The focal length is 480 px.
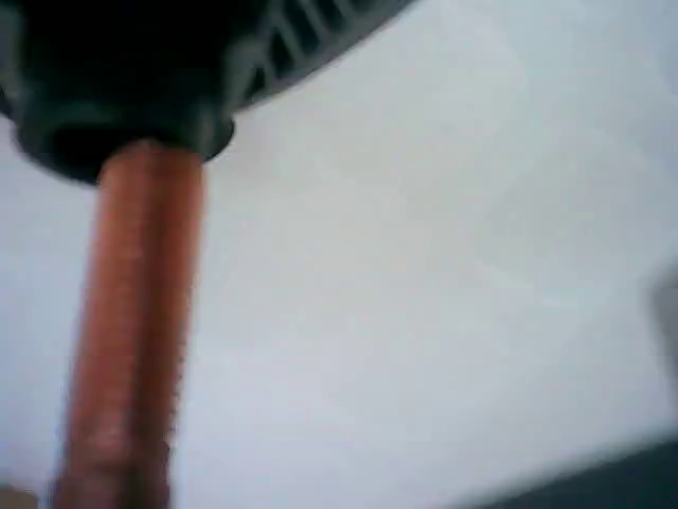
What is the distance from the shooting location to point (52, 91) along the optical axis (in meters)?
0.08

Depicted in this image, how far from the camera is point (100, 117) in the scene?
7.8cm

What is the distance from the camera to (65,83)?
77 millimetres

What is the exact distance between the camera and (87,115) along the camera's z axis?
7.8 centimetres

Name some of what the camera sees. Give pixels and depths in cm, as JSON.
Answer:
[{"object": "black cylindrical sleeve", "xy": [107, 107], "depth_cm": 7.7}]

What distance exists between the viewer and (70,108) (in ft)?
0.25

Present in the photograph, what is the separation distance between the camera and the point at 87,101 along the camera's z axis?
3.02 inches
